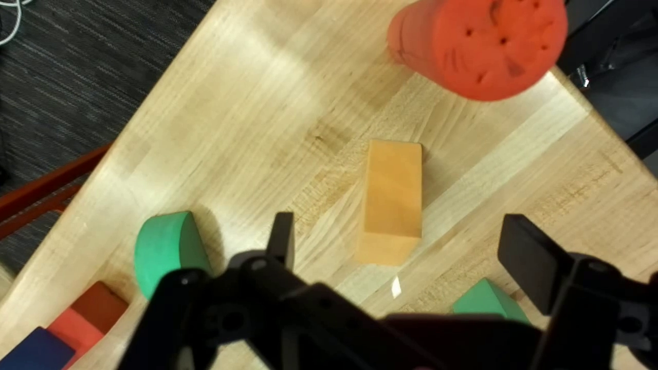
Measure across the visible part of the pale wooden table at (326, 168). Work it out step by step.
Physical size ≈ 41.2 cm
Edges: (77, 193), (620, 140)
Size in pixels = √((620 - 77)² + (193 - 140)²) = 546 px
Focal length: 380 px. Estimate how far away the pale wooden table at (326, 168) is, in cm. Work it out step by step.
Distance = focal length · physical size / size in pixels = 380 · 41.2 / 546 = 28.7 cm
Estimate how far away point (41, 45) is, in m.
1.19
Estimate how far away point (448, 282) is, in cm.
31.4
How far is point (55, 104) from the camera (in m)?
1.26
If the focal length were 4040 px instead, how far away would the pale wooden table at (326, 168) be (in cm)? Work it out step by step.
Distance = focal length · physical size / size in pixels = 4040 · 41.2 / 546 = 304.8 cm
